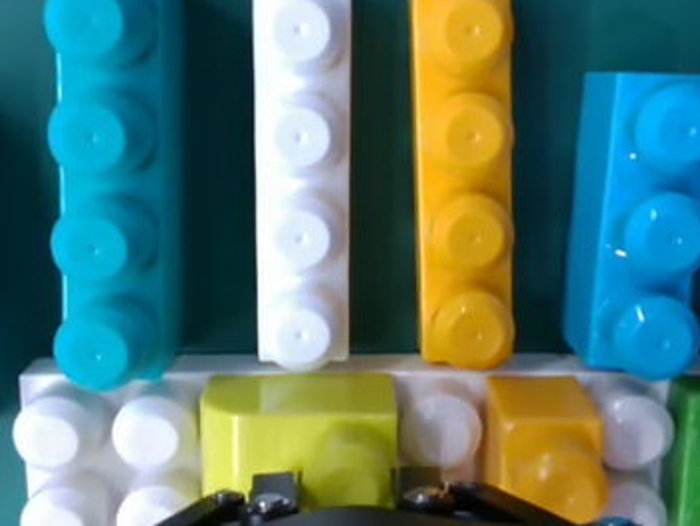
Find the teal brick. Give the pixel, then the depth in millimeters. 112,177, 265 millimeters
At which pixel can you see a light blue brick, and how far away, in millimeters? 643,227, 266 millimeters
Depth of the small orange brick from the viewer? Approx. 271 millimeters
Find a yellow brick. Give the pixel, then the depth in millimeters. 300,435, 251 millimeters
